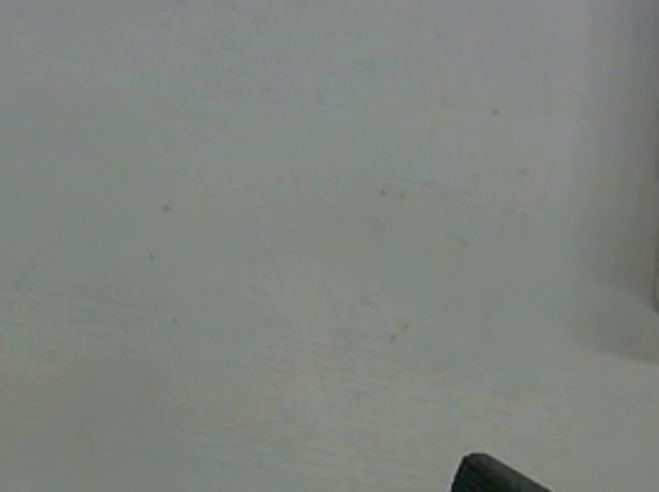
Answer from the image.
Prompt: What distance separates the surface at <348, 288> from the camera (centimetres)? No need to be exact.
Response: 37 cm

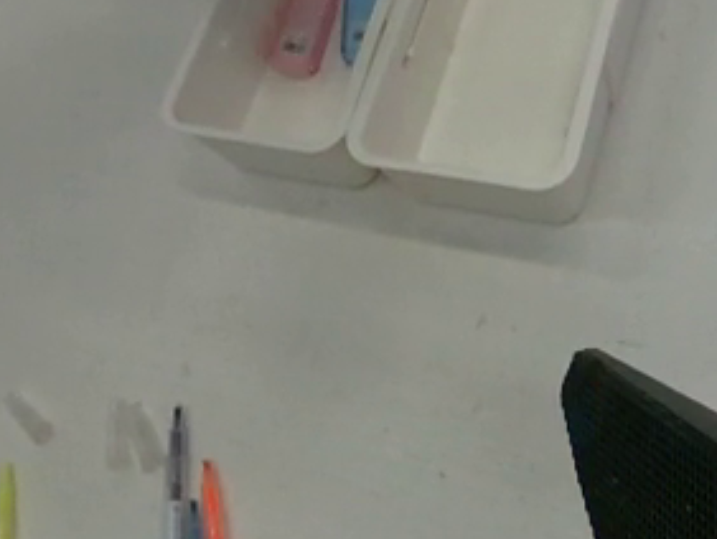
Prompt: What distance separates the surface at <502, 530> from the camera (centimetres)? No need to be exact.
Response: 41 cm

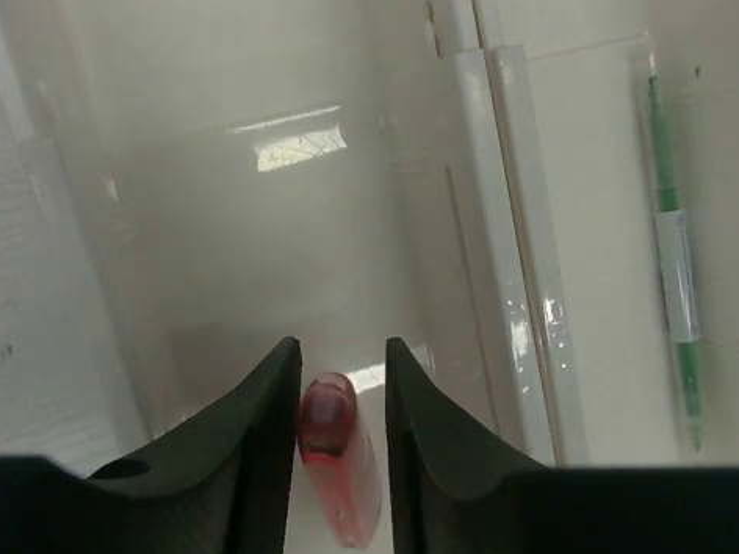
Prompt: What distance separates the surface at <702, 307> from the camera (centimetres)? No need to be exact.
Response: 21 cm

